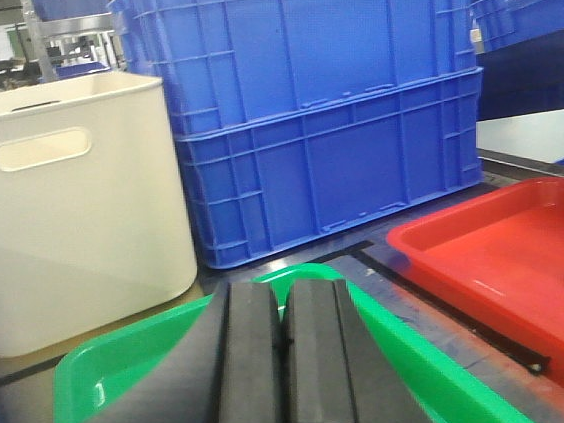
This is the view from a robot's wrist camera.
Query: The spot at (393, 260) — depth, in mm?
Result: 550 mm.
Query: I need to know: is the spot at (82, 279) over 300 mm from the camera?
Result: Yes.
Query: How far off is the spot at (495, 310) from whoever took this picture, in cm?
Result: 40.3 cm.
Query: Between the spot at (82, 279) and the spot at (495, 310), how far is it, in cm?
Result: 37.3 cm.
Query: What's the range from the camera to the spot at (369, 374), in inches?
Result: 3.2 in.
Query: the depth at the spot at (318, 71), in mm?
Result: 559 mm.
